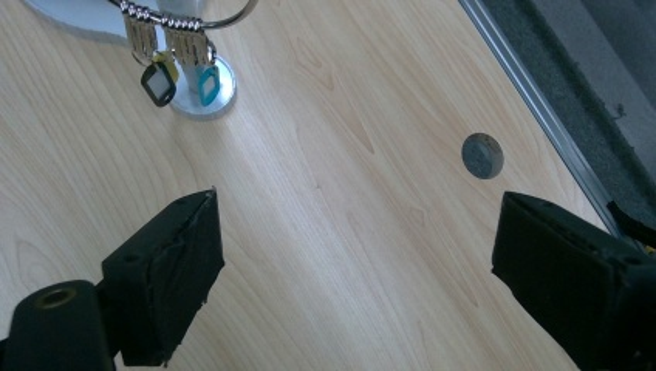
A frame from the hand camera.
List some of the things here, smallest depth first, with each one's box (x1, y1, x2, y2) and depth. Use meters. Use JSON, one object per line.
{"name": "metal key ring holder", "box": [23, 0, 258, 121], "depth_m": 0.247}
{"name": "teal key tag", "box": [196, 65, 220, 107], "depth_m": 0.260}
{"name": "round metal stand", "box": [170, 57, 237, 121], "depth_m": 0.279}

